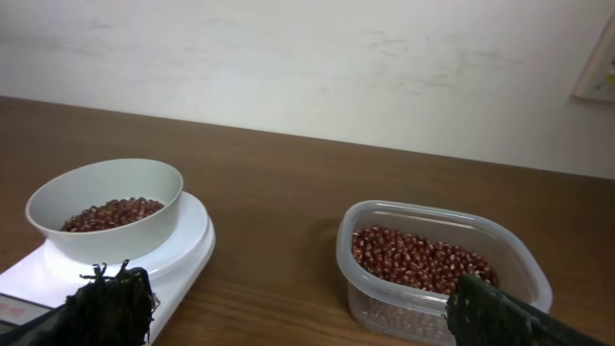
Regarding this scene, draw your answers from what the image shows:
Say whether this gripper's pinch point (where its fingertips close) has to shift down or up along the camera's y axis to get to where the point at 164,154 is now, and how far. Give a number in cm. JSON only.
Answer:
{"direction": "up", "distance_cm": 6.6}

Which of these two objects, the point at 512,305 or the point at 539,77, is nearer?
the point at 512,305

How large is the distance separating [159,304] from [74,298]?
211mm

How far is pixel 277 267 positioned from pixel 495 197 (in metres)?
0.370

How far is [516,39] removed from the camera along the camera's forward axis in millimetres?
502

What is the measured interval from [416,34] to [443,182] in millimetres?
253

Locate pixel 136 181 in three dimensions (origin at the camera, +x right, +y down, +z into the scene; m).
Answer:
(-0.179, 0.009, 0.330)

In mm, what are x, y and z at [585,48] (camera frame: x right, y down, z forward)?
(446, -197, 492)

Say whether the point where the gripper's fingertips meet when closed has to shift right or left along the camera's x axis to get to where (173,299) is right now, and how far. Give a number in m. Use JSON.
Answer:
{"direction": "left", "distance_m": 0.110}

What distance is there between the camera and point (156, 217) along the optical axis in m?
0.257

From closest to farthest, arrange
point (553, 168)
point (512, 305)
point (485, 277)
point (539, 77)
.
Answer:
point (512, 305)
point (485, 277)
point (539, 77)
point (553, 168)

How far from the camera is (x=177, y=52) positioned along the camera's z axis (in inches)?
23.66

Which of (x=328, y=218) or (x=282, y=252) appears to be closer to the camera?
(x=282, y=252)

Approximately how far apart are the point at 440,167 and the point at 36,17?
83.4cm

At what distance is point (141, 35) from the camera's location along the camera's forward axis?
59.6cm

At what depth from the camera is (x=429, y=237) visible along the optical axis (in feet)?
1.021

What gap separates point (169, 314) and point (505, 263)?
0.294 m

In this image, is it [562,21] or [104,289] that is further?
[562,21]

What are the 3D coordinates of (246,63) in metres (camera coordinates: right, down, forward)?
(-0.111, -0.206, 0.591)

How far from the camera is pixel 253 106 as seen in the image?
62.7 cm

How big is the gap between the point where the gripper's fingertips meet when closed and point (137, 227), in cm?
20.1

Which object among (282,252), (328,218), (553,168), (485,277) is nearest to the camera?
(485,277)

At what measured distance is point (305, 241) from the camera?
0.364 m

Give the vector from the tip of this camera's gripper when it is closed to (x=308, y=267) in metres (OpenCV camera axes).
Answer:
(0.005, 0.066, 0.235)

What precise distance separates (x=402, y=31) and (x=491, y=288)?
1.744ft

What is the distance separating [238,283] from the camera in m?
0.305

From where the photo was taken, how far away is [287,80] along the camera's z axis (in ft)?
1.945
